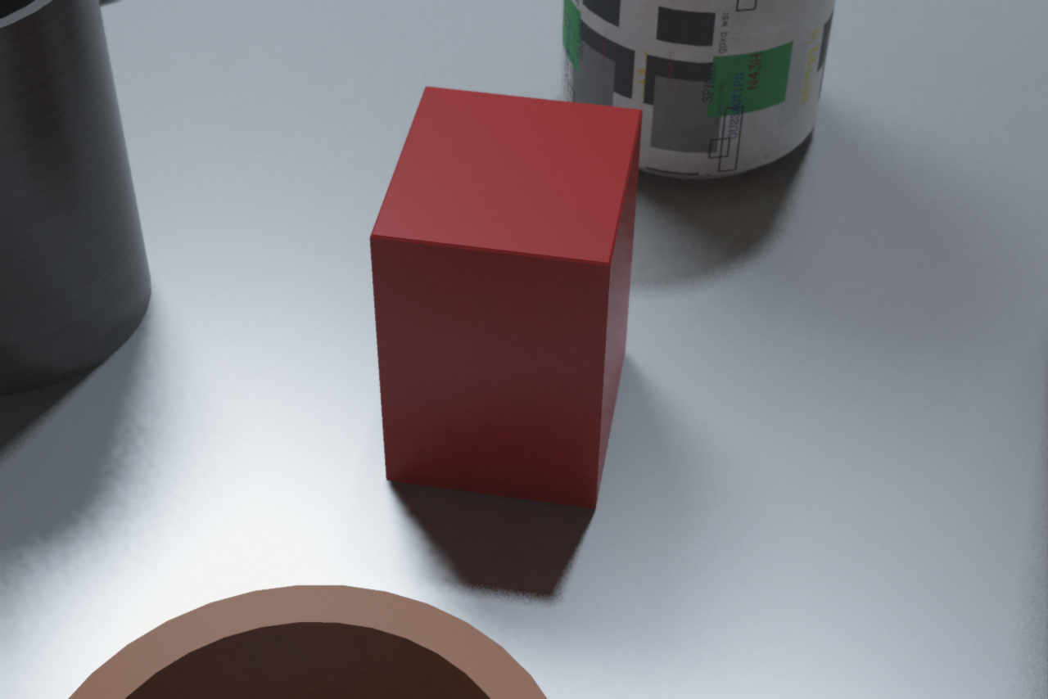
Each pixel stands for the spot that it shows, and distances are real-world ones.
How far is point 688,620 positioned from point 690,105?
149 millimetres

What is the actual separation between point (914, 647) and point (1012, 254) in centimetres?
13.7

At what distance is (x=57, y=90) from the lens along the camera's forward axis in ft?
1.21

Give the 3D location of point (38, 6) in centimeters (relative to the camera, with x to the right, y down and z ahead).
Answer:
(-10.1, -7.1, 35.4)

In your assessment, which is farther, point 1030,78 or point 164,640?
point 1030,78

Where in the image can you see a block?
[505,293]

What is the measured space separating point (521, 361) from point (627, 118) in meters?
0.06

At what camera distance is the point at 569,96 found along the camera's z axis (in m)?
0.48

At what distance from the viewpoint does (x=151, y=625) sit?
0.36 meters

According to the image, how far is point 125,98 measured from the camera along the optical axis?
500 mm

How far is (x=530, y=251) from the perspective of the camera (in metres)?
0.34

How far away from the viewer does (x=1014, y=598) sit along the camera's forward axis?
370 millimetres

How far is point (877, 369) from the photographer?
0.42 metres

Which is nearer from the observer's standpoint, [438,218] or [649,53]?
[438,218]

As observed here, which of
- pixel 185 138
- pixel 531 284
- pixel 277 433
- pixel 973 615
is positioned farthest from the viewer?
pixel 185 138

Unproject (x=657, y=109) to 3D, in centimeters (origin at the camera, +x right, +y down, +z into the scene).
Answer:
(3.6, -6.4, 45.4)

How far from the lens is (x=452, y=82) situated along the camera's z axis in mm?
507

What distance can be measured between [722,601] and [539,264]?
0.284 feet
